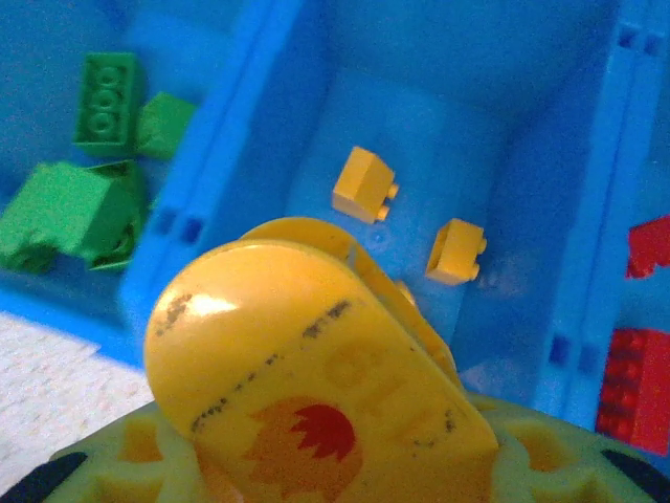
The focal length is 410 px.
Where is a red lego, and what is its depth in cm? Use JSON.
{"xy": [647, 238], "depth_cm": 20.9}
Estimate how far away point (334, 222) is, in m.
0.267
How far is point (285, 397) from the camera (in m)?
0.064
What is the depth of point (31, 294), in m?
0.210
